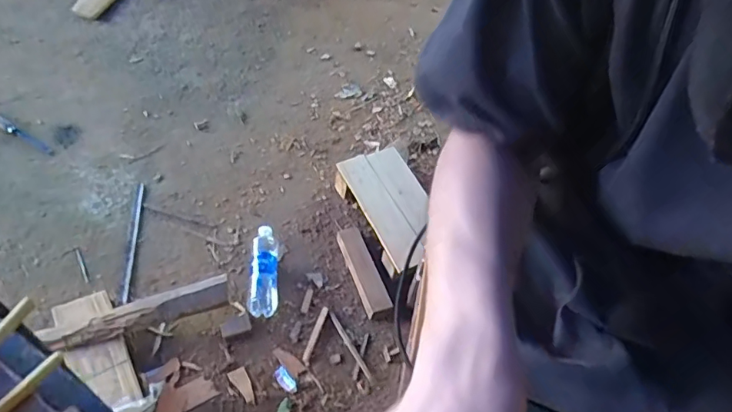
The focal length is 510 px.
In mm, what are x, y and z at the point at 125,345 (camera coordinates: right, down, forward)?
(-473, 275, 999)

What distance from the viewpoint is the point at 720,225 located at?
0.293 metres

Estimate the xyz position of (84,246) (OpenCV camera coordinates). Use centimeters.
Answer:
(-64.6, 9.3, 116.3)

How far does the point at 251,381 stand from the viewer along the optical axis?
101.9 cm

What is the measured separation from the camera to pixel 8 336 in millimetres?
366

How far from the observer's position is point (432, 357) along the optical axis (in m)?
0.277

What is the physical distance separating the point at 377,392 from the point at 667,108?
2.886 ft

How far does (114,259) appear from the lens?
115.6 cm

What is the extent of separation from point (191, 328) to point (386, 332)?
415mm

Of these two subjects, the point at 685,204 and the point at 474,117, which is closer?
the point at 685,204

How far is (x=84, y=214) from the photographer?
1.205 metres

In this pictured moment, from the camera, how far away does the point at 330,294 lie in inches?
45.38

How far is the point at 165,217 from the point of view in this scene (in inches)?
47.73

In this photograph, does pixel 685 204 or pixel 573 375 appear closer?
pixel 685 204

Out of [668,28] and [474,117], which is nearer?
[668,28]

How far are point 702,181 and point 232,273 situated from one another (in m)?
0.999

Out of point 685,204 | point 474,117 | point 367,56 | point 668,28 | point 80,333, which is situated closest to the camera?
point 668,28

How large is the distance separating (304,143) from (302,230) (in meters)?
0.287

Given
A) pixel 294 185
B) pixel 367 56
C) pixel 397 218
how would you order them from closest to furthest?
1. pixel 397 218
2. pixel 294 185
3. pixel 367 56

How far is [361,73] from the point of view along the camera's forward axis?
1.613m

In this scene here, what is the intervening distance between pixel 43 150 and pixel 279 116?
60.9 centimetres

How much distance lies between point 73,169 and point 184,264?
0.417m

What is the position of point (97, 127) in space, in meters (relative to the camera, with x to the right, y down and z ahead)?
(-0.725, -0.211, 1.369)
